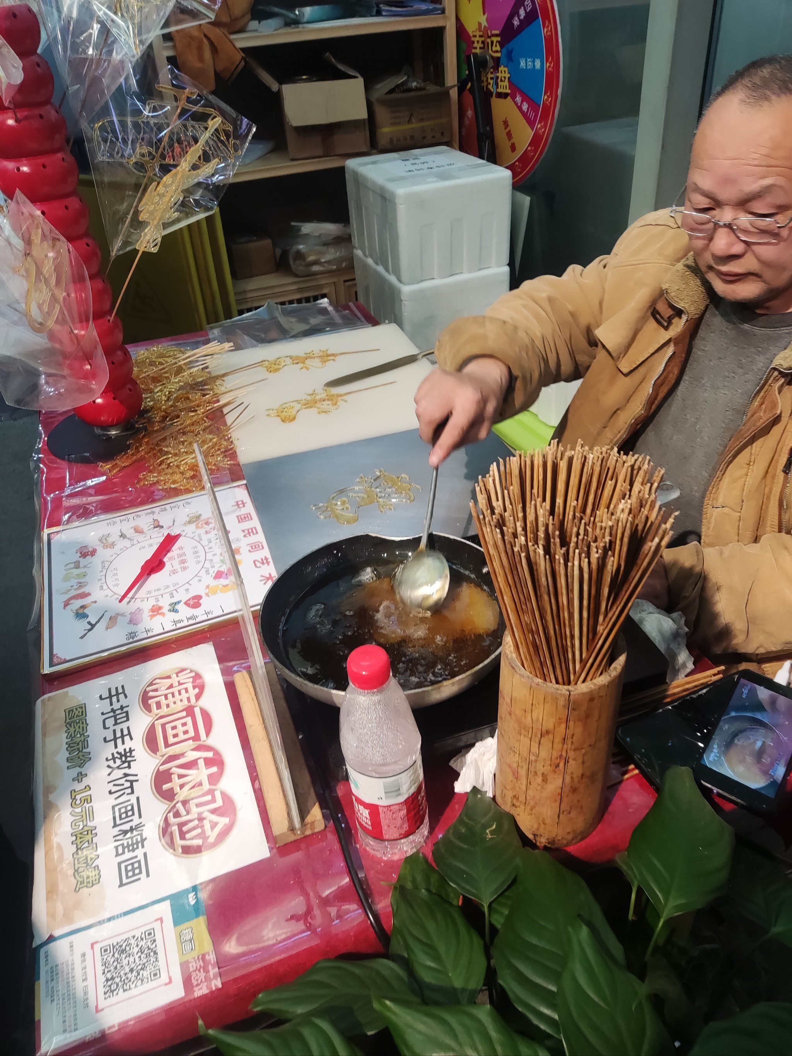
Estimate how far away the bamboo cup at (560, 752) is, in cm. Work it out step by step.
Opposite edges: (623, 637), (539, 846)
Physical size ≈ 19.3 cm
Apparent size = √((623 − 539)² + (846 − 637)²) = 225 px
Focal length ≈ 760 px
Depth = focal length × physical size ÷ apparent size = 760 × 19.3 ÷ 225 = 65.2 cm
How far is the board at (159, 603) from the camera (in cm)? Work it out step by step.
Opposite edges: (42, 603), (265, 540)
Physical size ≈ 31.7 cm
Apparent size = √((265 − 42)² + (603 − 540)²) = 232 px
Depth = focal length × physical size ÷ apparent size = 760 × 31.7 ÷ 232 = 103.8 cm
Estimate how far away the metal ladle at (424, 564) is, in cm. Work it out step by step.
Opposite edges: (437, 469), (393, 586)
Physical size ≈ 13.3 cm
Apparent size = √((437 − 393)² + (586 − 469)²) = 125 px
Depth = focal length × physical size ÷ apparent size = 760 × 13.3 ÷ 125 = 80.9 cm
